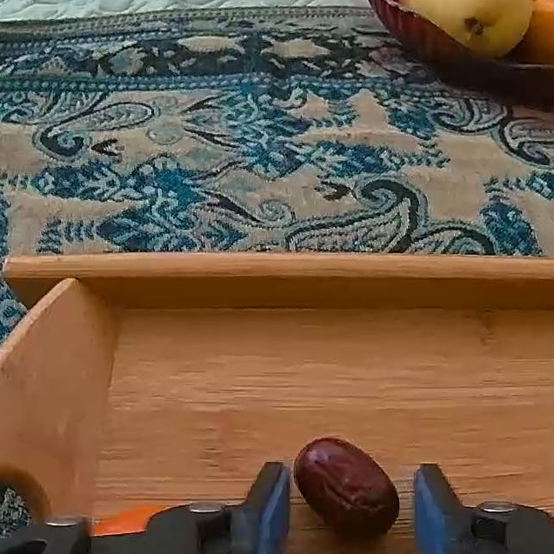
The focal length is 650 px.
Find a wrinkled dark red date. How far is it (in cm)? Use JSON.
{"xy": [347, 487], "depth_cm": 15.8}
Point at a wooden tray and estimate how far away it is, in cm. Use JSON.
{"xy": [430, 283], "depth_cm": 22.1}
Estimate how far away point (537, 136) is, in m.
0.340
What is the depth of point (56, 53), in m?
0.328
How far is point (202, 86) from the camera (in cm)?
33.3
